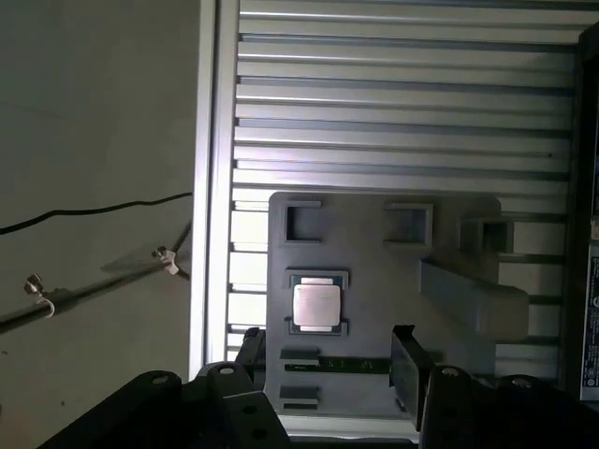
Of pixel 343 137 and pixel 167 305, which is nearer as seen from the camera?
pixel 343 137

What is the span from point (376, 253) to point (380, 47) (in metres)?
0.195

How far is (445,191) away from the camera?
349 millimetres

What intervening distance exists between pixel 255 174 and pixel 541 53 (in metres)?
0.291

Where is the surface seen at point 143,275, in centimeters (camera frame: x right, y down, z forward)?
(-30.8, 9.2, 72.6)

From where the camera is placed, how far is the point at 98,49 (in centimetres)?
115.8

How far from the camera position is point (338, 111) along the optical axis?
1.144 feet

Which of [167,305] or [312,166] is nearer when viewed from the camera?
[312,166]

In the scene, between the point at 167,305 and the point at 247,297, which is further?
the point at 167,305

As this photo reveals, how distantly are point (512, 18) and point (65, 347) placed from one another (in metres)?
1.409

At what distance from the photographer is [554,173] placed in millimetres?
347

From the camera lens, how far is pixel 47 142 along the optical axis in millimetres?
1170

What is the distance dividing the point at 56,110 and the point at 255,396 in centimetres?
138.2

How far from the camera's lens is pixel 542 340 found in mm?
352

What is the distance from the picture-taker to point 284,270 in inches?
13.56

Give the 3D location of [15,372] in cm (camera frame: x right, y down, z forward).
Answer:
(-93.5, 47.2, 120.1)

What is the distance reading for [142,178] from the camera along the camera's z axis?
1166 mm

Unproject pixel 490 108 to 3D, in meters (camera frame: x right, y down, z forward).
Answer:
(0.180, -0.114, 0.346)

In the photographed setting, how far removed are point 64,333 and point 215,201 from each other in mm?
1139

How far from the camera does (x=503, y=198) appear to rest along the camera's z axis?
1.143ft

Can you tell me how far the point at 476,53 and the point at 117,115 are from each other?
1124mm
